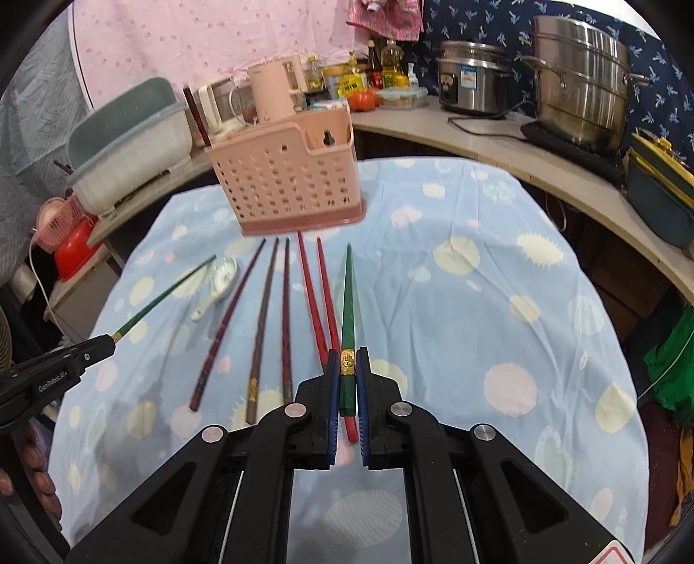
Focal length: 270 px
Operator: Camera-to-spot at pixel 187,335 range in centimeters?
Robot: Roughly 26.1 cm
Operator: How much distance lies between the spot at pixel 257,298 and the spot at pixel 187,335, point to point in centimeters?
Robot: Roughly 9.5 cm
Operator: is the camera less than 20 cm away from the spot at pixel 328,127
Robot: No
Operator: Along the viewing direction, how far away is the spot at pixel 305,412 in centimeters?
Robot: Roughly 7.1 cm
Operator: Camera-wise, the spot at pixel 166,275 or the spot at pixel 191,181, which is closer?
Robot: The spot at pixel 166,275
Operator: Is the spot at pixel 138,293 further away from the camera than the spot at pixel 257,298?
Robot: Yes
